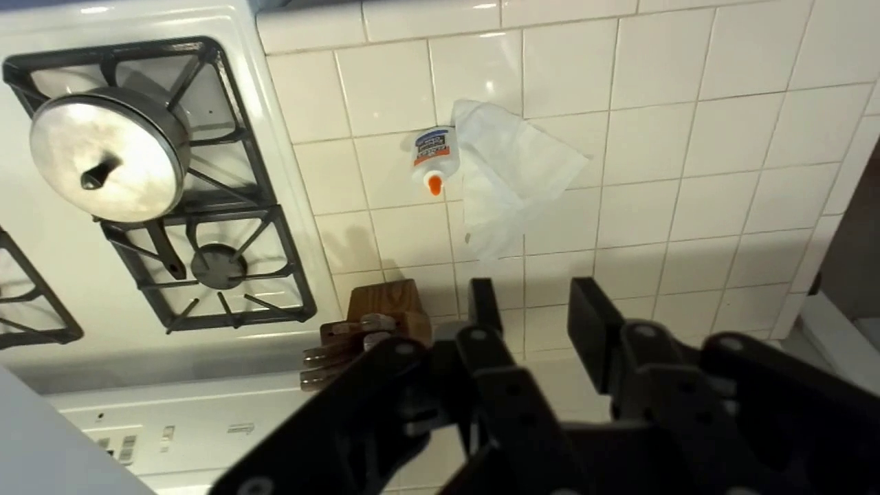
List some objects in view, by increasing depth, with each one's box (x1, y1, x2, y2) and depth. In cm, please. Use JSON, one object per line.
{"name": "silver pot with lid", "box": [30, 87, 190, 279], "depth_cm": 56.1}
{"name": "white glue bottle", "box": [412, 126, 459, 196], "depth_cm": 58.1}
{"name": "white paper towel", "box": [452, 100, 590, 261], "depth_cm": 69.5}
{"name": "wooden knife block", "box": [346, 279, 432, 346], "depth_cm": 77.3}
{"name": "white gas stove", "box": [0, 0, 340, 393], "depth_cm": 82.9}

